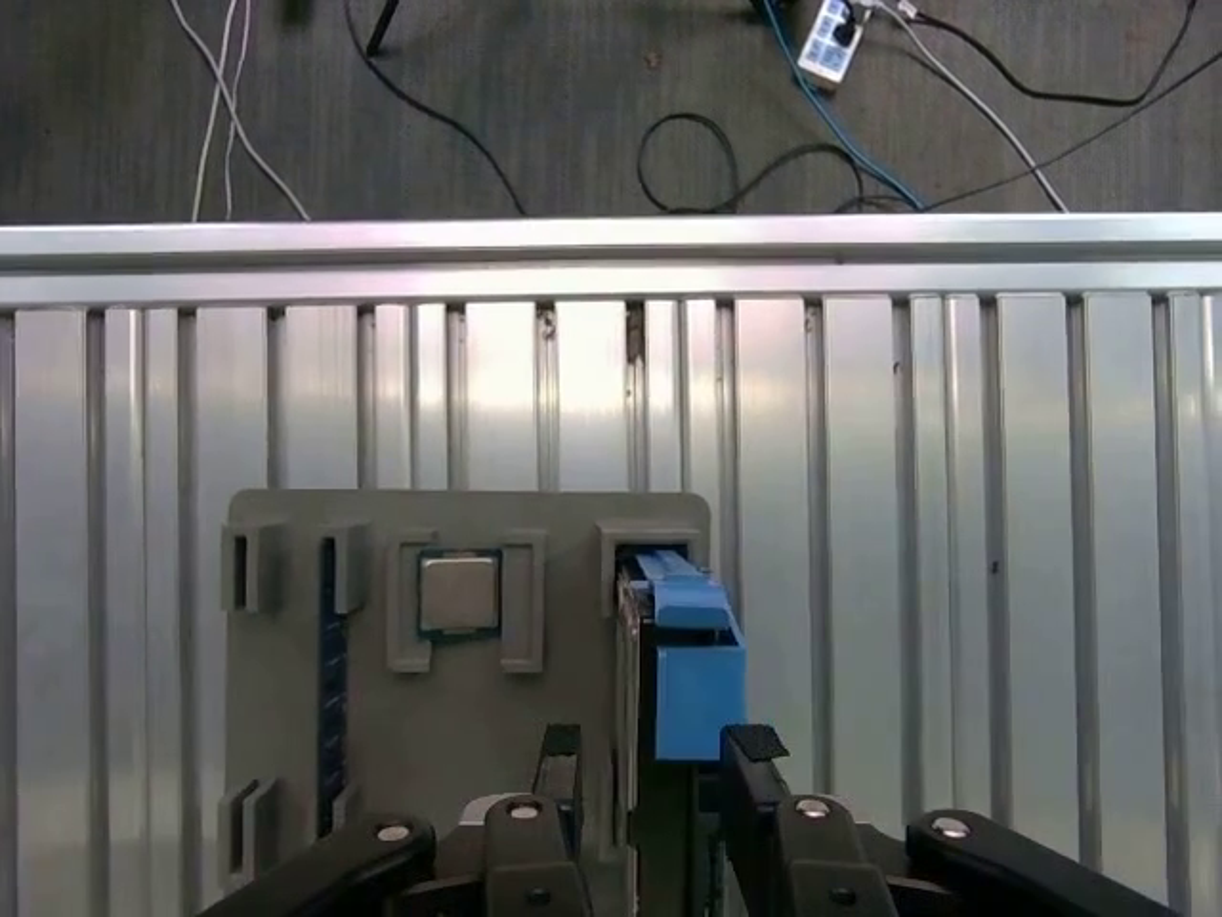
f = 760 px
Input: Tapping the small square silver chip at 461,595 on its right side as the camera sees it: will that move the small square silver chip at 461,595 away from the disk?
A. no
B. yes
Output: B
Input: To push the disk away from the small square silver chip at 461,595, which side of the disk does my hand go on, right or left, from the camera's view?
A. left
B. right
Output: A
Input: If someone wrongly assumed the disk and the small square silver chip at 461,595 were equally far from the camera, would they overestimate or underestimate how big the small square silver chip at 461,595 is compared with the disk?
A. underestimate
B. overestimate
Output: A
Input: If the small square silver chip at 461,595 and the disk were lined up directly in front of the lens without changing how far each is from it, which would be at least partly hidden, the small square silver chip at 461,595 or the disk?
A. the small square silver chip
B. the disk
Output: A
